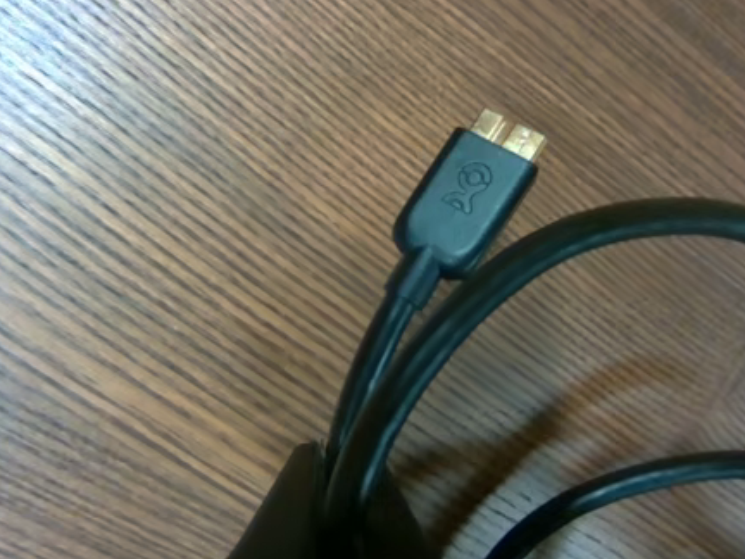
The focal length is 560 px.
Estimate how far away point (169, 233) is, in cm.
10.9
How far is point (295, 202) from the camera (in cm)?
11.3
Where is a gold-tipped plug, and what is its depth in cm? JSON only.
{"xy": [518, 138], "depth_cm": 8.9}
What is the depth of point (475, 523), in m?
0.126
